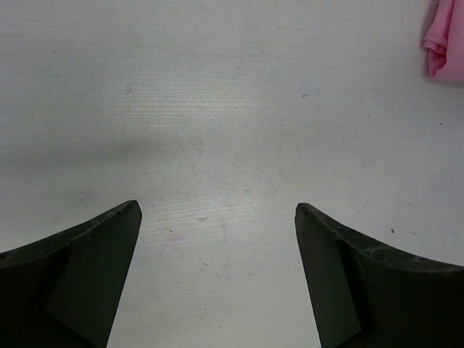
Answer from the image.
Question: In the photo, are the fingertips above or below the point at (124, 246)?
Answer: above

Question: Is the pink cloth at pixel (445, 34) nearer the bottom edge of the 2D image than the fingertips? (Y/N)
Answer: N

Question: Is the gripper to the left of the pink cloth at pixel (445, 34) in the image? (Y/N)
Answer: Y

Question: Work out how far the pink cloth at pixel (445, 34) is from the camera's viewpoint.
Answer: 34.8 cm

